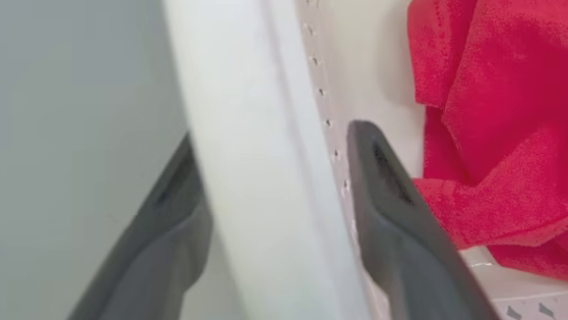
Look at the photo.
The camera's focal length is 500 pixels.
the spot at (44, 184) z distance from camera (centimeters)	21
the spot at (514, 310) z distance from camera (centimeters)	18
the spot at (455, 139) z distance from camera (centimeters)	17
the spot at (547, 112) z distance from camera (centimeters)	15
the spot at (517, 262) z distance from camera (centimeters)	18
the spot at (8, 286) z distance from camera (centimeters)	21
